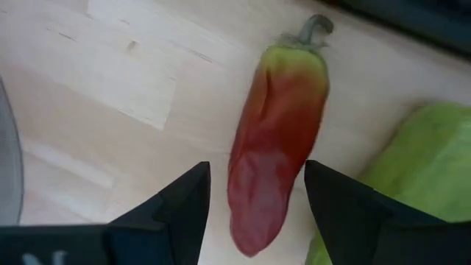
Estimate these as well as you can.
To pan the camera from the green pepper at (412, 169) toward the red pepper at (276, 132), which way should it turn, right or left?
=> left
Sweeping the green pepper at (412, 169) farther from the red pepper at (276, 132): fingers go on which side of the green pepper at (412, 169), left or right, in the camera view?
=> left
